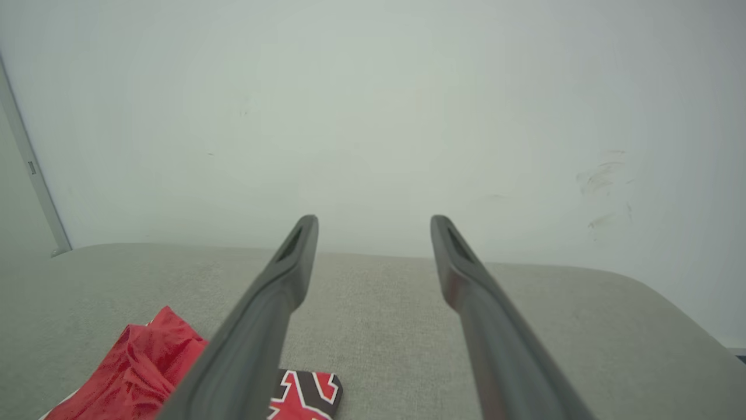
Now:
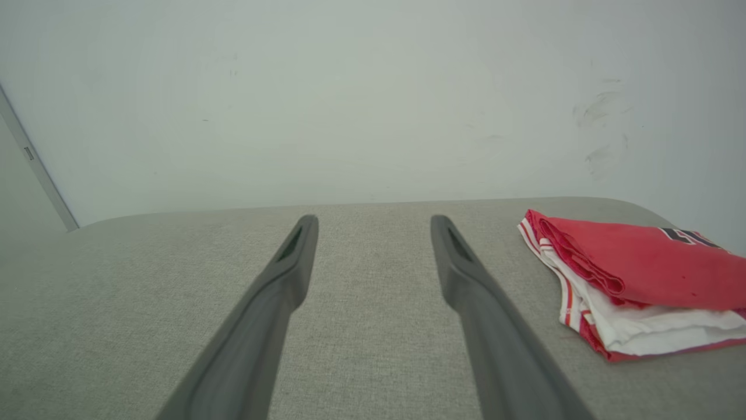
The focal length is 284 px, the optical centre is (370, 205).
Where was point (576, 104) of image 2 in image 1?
[579, 171]
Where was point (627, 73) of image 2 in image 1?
[631, 145]
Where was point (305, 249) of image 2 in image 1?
on the gripper
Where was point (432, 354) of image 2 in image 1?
out of view
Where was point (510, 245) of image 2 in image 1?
hidden
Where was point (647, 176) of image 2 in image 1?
[650, 247]
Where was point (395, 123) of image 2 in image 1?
[398, 176]
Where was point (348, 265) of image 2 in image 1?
[335, 335]
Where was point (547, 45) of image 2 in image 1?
[552, 113]
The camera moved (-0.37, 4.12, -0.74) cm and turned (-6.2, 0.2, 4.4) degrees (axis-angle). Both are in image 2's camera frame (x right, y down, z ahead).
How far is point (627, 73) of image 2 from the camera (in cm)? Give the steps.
Match in image 1: (631, 145)
Lens distortion: too large to triangulate
Depth by eye: about 50.5 cm
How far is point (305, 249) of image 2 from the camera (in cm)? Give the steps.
Match in image 1: it moves with the camera, so can't triangulate
Depth by eye: about 9.2 cm
